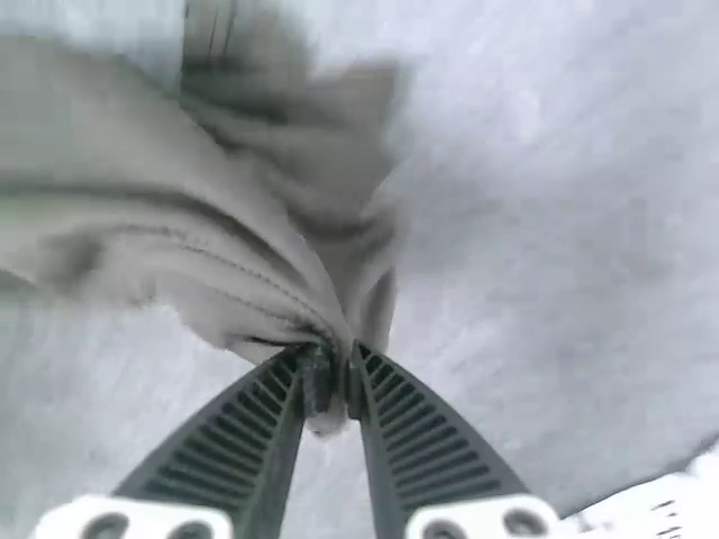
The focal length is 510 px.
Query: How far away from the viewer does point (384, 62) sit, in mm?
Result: 248
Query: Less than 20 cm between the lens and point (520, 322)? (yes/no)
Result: no
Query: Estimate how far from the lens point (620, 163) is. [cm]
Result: 26.4
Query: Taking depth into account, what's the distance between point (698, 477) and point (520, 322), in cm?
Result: 14.3
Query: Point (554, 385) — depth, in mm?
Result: 277
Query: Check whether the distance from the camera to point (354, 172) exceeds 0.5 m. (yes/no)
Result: no
